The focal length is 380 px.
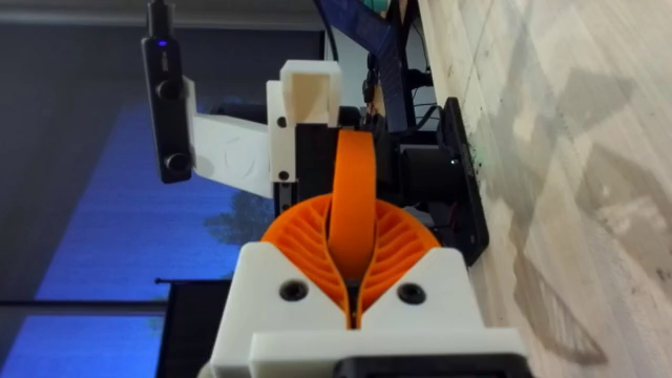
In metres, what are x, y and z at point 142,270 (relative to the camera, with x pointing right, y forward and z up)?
(-1.053, 2.038, -0.462)

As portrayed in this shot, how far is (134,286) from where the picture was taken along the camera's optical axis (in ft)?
6.592

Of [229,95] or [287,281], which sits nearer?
[287,281]

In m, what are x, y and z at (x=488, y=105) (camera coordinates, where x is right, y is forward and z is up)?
(0.148, 0.384, 0.078)

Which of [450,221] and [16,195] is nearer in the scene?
[450,221]

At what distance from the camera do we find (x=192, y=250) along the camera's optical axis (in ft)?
6.826

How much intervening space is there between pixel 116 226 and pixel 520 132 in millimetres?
2295

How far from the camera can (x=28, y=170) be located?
7.305 ft

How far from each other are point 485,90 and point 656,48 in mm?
209

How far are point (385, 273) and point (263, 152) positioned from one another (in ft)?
0.670

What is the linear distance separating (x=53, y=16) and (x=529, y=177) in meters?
3.344

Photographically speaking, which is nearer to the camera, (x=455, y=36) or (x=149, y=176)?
(x=455, y=36)

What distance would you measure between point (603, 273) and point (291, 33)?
2.866m

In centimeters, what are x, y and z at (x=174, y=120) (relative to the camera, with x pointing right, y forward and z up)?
(-14.2, 32.9, 5.4)

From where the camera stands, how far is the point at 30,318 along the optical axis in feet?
6.424

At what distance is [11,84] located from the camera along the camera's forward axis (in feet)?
7.962

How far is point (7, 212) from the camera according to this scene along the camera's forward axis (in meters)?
2.140

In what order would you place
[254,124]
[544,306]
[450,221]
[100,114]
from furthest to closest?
[100,114] → [450,221] → [254,124] → [544,306]

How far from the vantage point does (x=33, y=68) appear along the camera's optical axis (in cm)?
247.2

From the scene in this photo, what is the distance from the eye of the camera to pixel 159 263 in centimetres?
205.3

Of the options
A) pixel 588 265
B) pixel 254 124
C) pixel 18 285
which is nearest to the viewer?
pixel 588 265

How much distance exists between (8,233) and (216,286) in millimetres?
1303

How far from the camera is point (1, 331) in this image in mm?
1939
